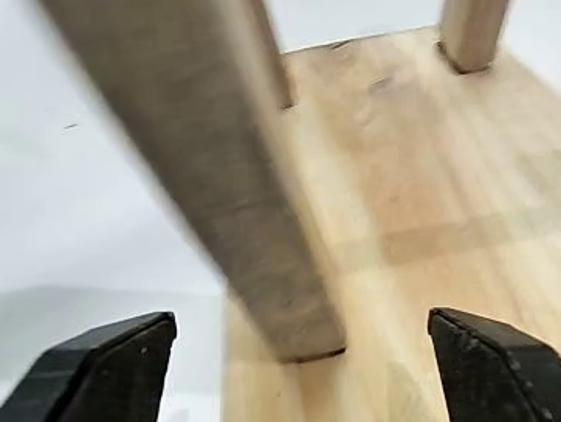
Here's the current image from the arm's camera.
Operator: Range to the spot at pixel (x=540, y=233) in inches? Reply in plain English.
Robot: Roughly 6 inches.
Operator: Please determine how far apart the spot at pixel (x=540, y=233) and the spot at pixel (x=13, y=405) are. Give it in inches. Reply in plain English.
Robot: The distance is about 6 inches.
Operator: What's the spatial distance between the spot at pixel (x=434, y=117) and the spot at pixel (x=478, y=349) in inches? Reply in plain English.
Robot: About 6 inches, straight-line.
